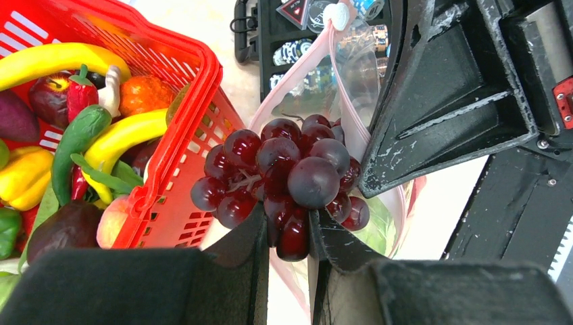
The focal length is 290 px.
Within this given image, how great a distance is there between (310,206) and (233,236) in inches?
1.44

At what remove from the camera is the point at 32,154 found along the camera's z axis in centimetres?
39.0

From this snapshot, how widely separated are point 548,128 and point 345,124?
0.287 ft

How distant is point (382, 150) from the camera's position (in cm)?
14.5

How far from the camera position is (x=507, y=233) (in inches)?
15.61

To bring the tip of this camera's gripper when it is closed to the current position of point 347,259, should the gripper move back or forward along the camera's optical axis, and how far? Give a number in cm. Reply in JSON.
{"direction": "back", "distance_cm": 7.4}

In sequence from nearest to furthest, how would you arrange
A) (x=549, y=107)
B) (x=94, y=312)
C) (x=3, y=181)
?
(x=94, y=312) → (x=549, y=107) → (x=3, y=181)

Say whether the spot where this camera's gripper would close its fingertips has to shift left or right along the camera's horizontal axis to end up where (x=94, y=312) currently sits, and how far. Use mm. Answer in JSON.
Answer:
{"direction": "left", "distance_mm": 20}

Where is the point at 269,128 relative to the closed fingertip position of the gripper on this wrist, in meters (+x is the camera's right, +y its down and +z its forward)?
(-0.011, -0.037, 0.001)

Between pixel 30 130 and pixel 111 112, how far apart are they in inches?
4.85

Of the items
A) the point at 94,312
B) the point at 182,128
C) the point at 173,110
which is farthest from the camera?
the point at 173,110

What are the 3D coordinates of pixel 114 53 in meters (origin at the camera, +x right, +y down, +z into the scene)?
(-0.245, -0.152, 0.401)

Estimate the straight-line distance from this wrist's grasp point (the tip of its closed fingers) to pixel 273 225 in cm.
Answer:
3.2

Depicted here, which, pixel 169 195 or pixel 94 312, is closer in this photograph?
pixel 94 312

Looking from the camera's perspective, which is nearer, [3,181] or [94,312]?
[94,312]

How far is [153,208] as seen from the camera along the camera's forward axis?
0.28 m

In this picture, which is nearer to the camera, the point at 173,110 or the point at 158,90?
the point at 173,110

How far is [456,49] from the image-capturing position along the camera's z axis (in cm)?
12.8

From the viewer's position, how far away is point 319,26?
1.439 ft

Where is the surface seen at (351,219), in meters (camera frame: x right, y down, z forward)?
(0.031, 0.029, 0.152)

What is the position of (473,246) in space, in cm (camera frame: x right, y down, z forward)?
(25.3, 11.6, 40.2)

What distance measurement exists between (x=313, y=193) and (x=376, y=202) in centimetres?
8.0

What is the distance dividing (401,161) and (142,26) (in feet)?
0.87

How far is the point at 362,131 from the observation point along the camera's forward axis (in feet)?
0.51

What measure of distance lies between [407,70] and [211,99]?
0.19 metres

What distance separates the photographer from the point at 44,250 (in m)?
0.30

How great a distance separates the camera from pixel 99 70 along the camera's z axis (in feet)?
1.26
